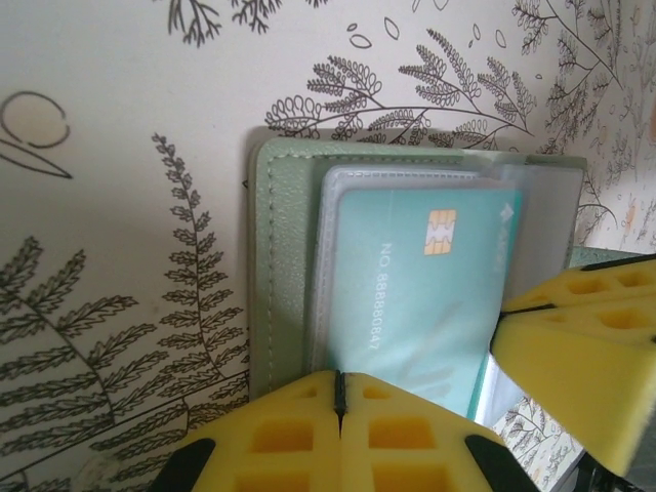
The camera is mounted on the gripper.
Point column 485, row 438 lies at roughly 6.3 cm from the camera.
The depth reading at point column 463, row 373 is 12.0 cm.
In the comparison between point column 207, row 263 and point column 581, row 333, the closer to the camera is point column 207, row 263.
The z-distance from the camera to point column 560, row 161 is 15.9 cm.
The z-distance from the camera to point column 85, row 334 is 6.3 cm.
